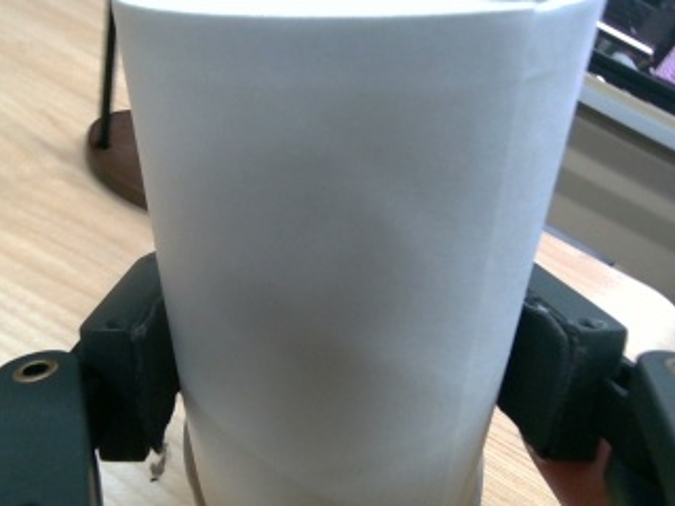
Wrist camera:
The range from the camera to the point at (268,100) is 1.6 inches.
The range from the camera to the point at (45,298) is 6.9 inches.
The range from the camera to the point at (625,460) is 2.6 inches.
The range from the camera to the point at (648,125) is 53.3 inches.
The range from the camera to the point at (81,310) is 7.1 inches.
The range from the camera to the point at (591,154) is 56.3 inches.
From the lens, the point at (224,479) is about 2.9 inches away.
